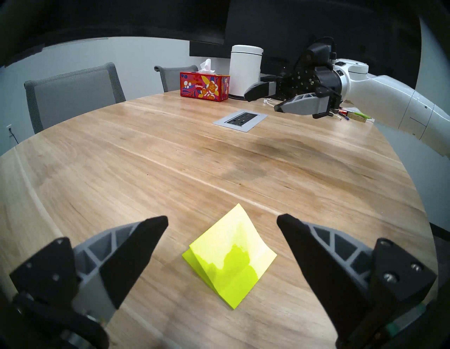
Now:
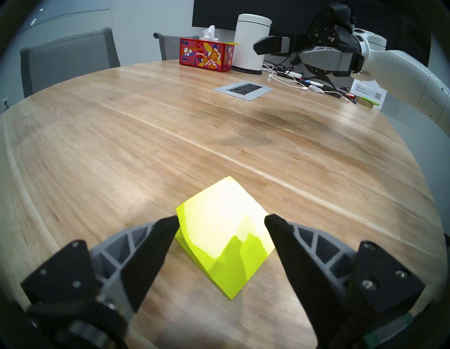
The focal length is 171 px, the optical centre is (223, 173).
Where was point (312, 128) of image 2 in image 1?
[303, 155]
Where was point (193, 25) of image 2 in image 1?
[191, 54]
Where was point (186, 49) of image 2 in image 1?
[186, 82]
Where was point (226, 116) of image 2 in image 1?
[225, 150]
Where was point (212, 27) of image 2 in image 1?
[208, 60]
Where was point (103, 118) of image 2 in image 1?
[119, 160]
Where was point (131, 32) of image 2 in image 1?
[132, 62]
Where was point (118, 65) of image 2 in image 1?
[123, 99]
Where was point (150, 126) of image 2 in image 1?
[160, 166]
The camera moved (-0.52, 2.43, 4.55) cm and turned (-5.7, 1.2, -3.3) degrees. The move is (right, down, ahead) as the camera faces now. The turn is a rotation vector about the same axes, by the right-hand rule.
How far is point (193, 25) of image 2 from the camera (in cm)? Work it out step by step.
In image 1: (191, 54)
Lens distortion: too large to triangulate
Depth by eye ≈ 119.3 cm
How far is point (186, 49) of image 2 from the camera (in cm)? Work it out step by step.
In image 1: (186, 82)
Lens distortion: too large to triangulate
Depth by eye ≈ 72.3 cm
